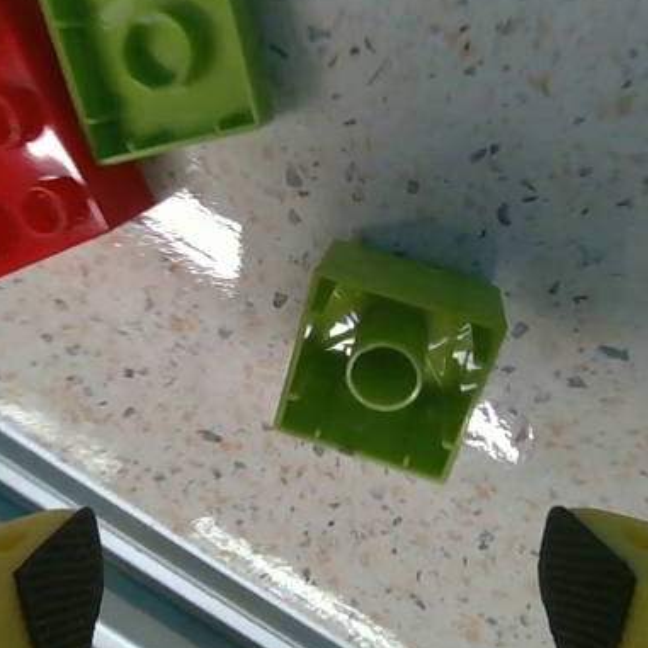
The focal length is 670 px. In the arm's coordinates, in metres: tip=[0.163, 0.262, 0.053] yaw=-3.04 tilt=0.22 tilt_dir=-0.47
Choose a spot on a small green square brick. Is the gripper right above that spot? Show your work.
Small green square brick: pixel (400, 337)
Where the gripper would land: (345, 446)
Gap right in the picture ≈ 0.009 m
Gap up in the picture ≈ 0.020 m
Picture right, in the arm's axes = (cos(yaw), sin(yaw)) = (cos(-3.04), sin(-3.04)) = (-0.995, -0.101)
Picture up, in the arm's axes = (-sin(yaw), cos(yaw)) = (0.101, -0.995)
Move = gap right × picture right + gap up × picture up = 0.009 × (-0.995, -0.101) + 0.020 × (0.101, -0.995) = (-0.007, -0.021) m
New position = tip + move = (0.163, 0.262) + (-0.007, -0.021) = (0.156, 0.241) m
Length of the move = √((-0.007)² + (-0.021)²) = 0.022 m
Lined up (within 0.02 m)? 0.022 ≥ 0.02, so no
